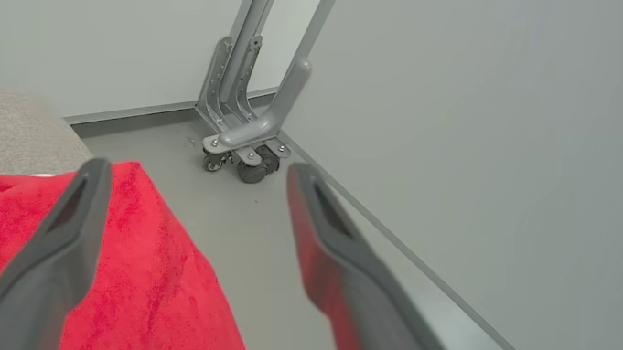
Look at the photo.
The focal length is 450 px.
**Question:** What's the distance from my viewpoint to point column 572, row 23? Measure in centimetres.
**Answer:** 56.5

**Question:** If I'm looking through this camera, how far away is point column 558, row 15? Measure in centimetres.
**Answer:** 57.2

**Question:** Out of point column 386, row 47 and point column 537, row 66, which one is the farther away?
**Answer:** point column 386, row 47

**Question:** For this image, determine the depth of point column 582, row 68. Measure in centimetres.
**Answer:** 57.0

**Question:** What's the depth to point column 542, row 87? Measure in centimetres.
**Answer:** 59.3

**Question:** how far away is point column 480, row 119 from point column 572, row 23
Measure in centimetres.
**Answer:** 14.4

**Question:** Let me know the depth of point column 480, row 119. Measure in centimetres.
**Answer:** 64.3

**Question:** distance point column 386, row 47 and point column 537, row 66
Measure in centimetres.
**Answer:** 19.7

